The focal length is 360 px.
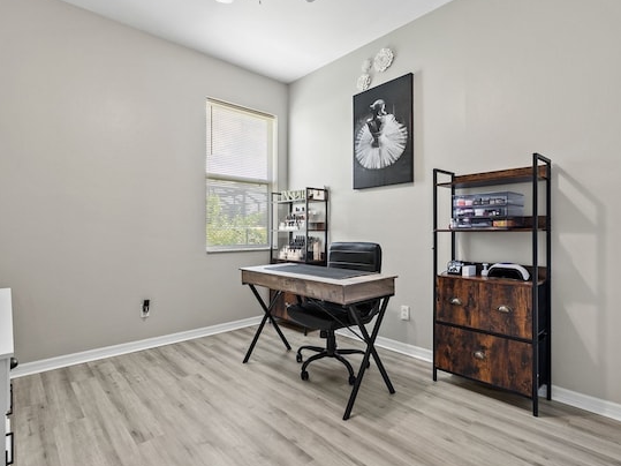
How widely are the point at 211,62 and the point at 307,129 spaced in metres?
1.23

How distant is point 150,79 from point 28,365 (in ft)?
8.35

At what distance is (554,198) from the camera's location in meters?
2.39

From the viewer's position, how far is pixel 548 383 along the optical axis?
236 centimetres

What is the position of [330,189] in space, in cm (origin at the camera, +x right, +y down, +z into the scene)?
(20, -46, 381)

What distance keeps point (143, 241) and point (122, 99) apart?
1252 mm

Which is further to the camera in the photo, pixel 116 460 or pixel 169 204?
pixel 169 204

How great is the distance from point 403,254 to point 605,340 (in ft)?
4.59

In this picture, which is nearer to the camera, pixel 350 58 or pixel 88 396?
pixel 88 396

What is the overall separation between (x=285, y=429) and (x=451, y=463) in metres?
0.82

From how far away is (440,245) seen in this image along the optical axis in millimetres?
2931

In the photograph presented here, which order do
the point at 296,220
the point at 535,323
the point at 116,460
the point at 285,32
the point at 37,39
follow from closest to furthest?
the point at 116,460 < the point at 535,323 < the point at 37,39 < the point at 285,32 < the point at 296,220

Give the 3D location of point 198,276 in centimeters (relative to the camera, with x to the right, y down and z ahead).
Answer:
(-113, 43, 352)

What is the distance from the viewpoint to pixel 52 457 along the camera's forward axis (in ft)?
5.30

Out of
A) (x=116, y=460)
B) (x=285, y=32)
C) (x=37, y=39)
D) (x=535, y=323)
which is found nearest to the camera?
(x=116, y=460)

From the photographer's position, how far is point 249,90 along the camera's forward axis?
3.93 m

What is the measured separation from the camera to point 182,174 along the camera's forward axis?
3.39 m

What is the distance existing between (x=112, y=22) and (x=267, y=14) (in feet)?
4.39

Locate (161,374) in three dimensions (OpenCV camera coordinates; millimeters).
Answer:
(-1105, 1044, 2571)

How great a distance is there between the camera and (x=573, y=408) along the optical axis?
2.27m

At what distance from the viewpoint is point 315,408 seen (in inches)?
84.8

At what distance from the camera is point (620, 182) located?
216 cm

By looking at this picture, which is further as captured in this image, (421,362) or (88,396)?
(421,362)
